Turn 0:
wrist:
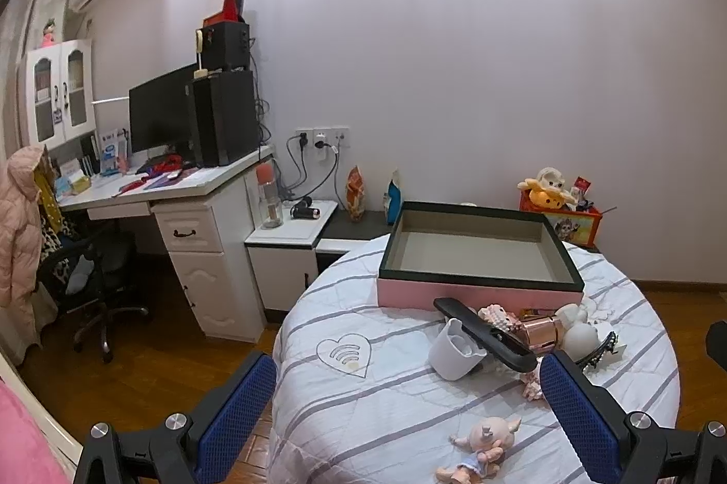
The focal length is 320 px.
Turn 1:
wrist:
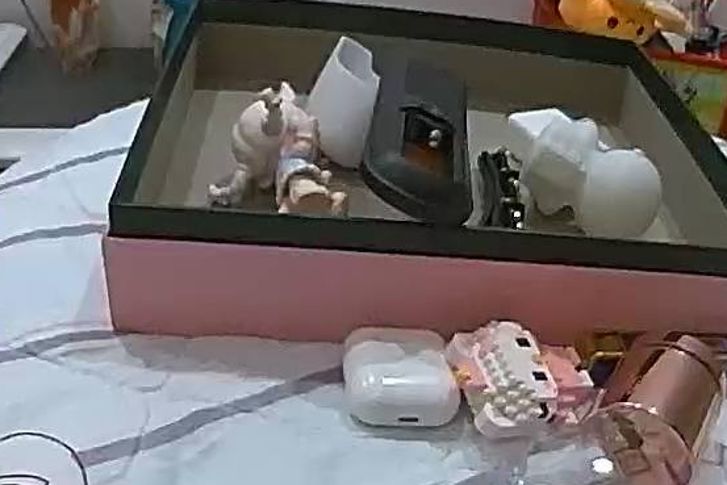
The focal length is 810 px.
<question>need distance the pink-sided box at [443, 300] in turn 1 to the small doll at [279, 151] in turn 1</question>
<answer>My estimate is 11.4 centimeters.</answer>
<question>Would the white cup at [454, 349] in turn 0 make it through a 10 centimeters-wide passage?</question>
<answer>Yes.</answer>
